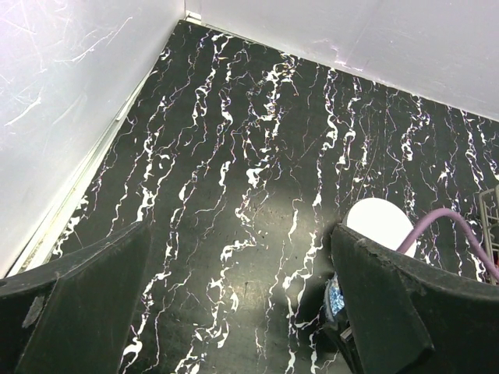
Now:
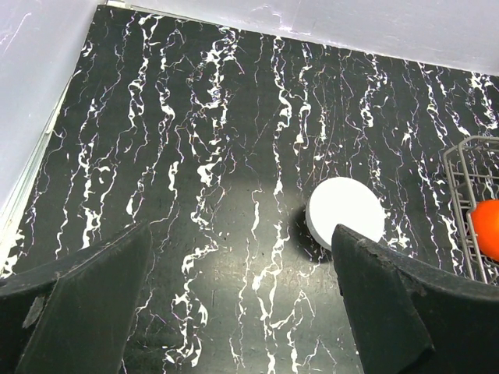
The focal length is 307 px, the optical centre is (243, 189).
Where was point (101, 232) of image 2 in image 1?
[154, 211]
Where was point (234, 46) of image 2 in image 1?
[292, 70]
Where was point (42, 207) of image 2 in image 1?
[107, 180]
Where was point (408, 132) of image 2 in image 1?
[445, 171]
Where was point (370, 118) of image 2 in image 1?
[410, 153]
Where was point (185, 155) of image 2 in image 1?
[237, 157]
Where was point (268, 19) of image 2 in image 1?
[326, 52]
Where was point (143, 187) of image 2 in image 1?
[196, 178]
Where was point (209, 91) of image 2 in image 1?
[265, 105]
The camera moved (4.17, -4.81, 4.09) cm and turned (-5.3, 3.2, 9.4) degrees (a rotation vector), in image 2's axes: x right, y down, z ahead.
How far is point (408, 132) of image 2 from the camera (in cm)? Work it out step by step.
Same point in image 1: (445, 171)
Lens distortion: small
Corrected for the turn = (445, 171) rotated by (5.3, -3.2, -9.4) degrees = (416, 113)
Shift in y = 113 - 132 = -19 px
Pixels from centre = 113 - 189 = -76 px
Depth = (focal length × move down - pixels from centre × move ahead) / shift = (307 × (-4.81) - (-76) × 4.09) / (-19) = (-1476.67 - (-310.84)) / (-19) = -1165.83 / (-19) = 61.4 cm
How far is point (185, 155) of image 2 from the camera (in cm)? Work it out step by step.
Same point in image 1: (237, 157)
Lens distortion: small
Corrected for the turn = (237, 157) rotated by (5.3, -3.2, -9.4) degrees = (212, 131)
Shift in x = 212 - 185 = 27 px
Pixels from centre = 212 - 243 = -31 px
Depth = (focal length × move right - pixels from centre × move ahead) / shift = (307 × 4.17 - (-31) × 4.09) / 27 = (1280.19 - (-126.79)) / 27 = 1406.98 / 27 = 52.1 cm
